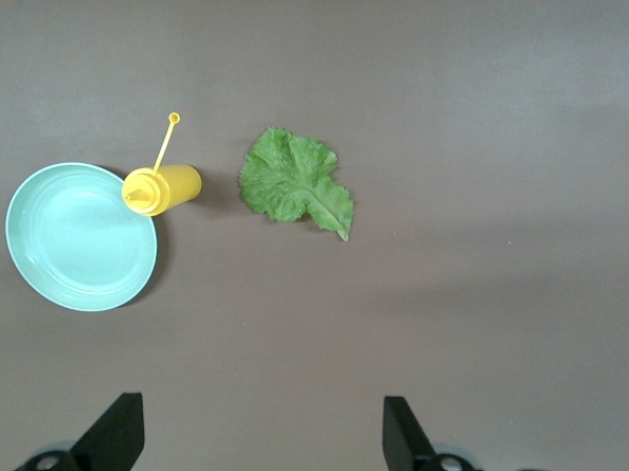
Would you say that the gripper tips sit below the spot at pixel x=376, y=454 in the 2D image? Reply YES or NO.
NO.

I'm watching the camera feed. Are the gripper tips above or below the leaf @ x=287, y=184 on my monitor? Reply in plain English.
The gripper tips appear below the leaf @ x=287, y=184 in the picture.

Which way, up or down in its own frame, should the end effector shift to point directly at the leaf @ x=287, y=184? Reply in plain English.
In the tool frame, pointing straight at the leaf @ x=287, y=184 requires the gripper to move up.

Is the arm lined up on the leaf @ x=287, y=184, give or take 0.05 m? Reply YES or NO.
NO

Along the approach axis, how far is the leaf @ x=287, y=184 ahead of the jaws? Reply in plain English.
The approach depth from the fingertips to the leaf @ x=287, y=184 is about 380 mm.

